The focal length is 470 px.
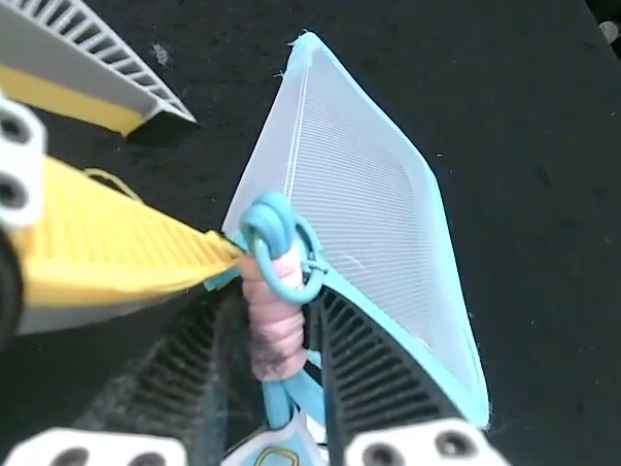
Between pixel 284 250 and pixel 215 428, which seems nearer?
pixel 215 428

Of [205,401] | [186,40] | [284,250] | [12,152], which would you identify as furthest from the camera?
[186,40]

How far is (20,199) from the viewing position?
0.205 ft

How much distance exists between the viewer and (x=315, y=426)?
0.127 metres

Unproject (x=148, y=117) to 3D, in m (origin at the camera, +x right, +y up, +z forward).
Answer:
(-0.042, 0.030, 0.120)

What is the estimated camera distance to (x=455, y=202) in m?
0.347

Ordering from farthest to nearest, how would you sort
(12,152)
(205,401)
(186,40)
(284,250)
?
(186,40), (284,250), (205,401), (12,152)

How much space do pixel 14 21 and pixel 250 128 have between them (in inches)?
9.06

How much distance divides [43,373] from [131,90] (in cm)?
20.7

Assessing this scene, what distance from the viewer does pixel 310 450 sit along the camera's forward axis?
0.126 metres

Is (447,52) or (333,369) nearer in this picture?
(333,369)

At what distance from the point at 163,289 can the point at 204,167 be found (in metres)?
0.223

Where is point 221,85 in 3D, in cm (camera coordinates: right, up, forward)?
(-6.0, 10.0, 31.7)

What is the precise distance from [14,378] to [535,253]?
35.1cm

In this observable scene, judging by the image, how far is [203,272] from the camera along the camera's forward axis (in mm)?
100

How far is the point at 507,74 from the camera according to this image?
38.4 cm

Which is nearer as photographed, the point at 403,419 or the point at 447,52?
the point at 403,419

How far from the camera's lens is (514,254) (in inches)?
13.85

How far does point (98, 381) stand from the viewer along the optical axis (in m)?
0.262

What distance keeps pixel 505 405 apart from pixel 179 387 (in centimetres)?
30.2

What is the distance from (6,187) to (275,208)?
0.055m

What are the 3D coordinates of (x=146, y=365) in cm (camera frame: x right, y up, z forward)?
(-3.2, -2.6, 9.0)

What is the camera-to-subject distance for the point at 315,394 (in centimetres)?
12.2
